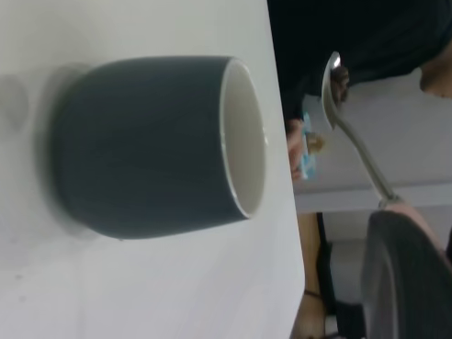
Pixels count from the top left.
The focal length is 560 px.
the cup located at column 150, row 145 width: 11 cm
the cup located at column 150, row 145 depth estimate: 24 cm
